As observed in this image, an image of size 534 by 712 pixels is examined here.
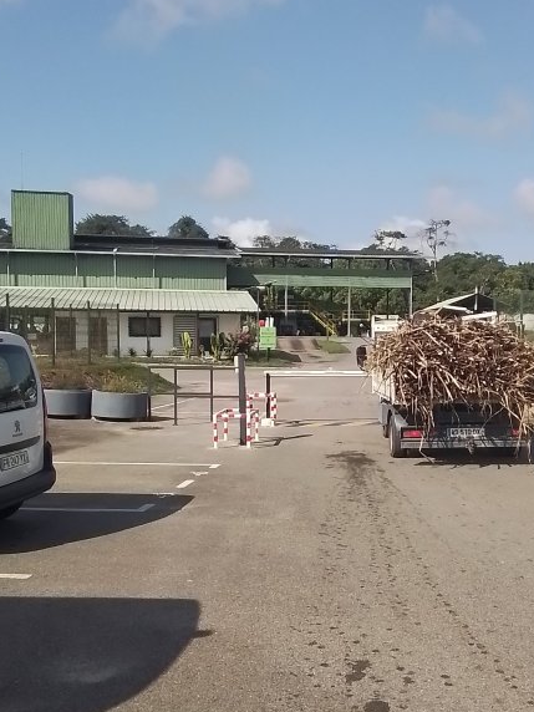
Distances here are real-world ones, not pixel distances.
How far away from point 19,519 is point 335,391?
1852 centimetres

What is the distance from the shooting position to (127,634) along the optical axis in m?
5.13

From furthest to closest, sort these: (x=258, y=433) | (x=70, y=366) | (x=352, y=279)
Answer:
1. (x=352, y=279)
2. (x=70, y=366)
3. (x=258, y=433)

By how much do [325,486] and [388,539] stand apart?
9.50 feet

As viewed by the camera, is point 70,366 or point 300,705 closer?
point 300,705

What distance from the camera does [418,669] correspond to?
4.52m

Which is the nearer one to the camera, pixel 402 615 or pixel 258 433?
pixel 402 615

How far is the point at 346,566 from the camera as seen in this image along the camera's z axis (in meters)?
6.56

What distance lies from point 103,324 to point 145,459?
2948 cm

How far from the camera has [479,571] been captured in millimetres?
6386

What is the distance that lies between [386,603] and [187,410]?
15.6 m

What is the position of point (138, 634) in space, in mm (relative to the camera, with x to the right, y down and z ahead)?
(-788, 1722, 5122)

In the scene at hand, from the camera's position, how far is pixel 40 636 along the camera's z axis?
514cm

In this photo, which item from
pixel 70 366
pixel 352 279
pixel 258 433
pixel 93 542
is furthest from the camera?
pixel 352 279

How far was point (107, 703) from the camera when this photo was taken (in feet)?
13.6

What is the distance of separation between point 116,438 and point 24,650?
10.6m

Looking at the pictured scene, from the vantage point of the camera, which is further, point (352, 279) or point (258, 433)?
point (352, 279)

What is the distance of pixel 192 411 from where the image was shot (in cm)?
2066

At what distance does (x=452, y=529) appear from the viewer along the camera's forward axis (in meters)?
7.84

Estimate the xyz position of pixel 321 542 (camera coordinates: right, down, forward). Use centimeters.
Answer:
(50, 168, 738)

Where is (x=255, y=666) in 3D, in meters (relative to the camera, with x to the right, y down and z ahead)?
(-0.06, 1.74, 4.58)

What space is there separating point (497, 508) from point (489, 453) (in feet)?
13.8

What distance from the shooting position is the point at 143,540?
24.9 ft
